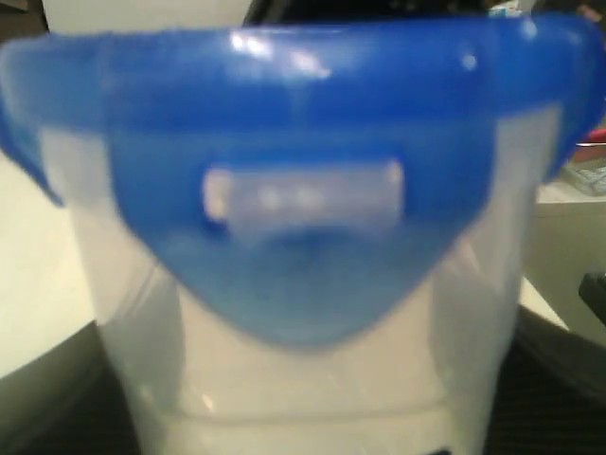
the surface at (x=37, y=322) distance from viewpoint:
14 inches
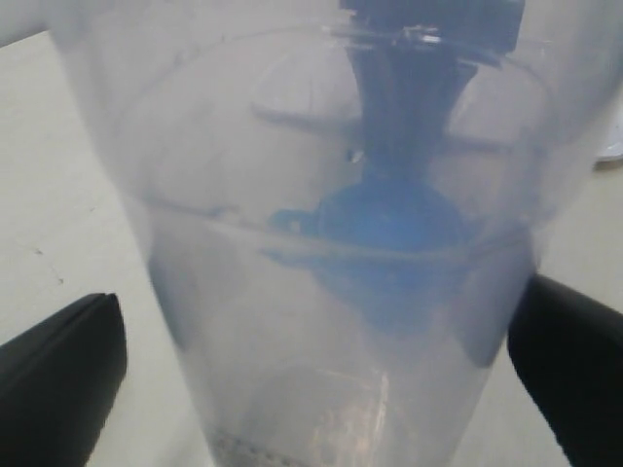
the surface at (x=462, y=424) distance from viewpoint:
7 inches
